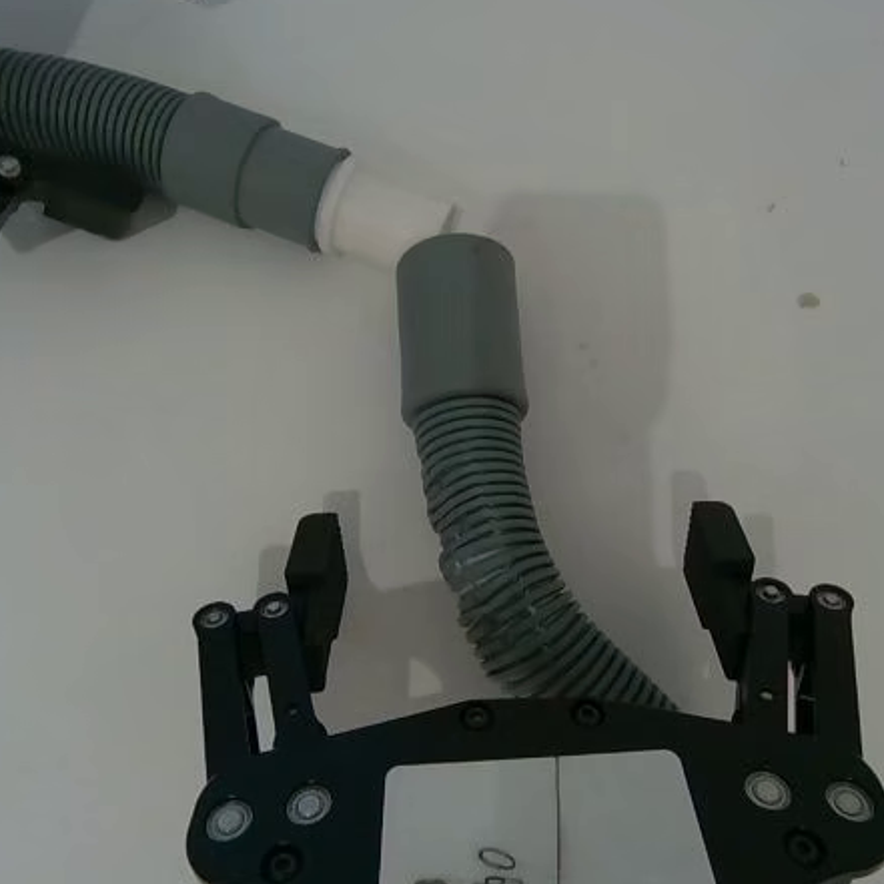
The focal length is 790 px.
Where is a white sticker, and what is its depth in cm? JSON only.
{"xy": [554, 844], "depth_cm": 9.7}
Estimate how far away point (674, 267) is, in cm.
17.4
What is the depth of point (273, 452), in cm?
16.1
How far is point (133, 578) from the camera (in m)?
0.153
